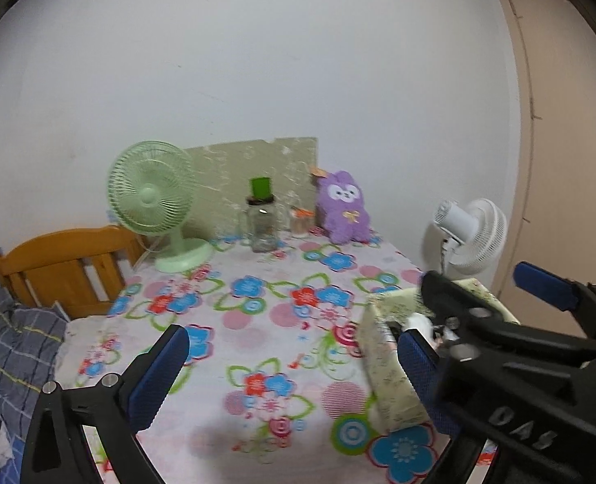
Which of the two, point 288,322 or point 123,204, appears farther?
point 123,204

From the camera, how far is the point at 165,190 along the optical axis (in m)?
0.46

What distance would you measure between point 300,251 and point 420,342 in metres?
0.56

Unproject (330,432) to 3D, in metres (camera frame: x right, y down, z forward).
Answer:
(0.039, 0.216, 0.225)

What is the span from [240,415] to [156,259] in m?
0.50

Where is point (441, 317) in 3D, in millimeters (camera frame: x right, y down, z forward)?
(58, 30, 87)

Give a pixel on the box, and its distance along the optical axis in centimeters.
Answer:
[387, 378], 23.0 centimeters

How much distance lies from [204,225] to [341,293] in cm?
47.4

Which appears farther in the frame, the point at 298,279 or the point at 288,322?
the point at 298,279

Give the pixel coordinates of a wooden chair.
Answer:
(65, 264)

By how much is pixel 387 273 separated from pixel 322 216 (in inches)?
11.27

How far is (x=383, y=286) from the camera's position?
48.7 cm

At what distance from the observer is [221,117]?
0.62 m

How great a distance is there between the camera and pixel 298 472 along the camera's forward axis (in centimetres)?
17.9

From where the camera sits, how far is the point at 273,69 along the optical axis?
588 millimetres

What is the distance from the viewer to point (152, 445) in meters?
0.19

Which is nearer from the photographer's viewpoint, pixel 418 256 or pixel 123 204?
pixel 123 204

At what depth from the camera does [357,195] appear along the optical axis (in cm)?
69.3

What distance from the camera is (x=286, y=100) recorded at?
63.5cm
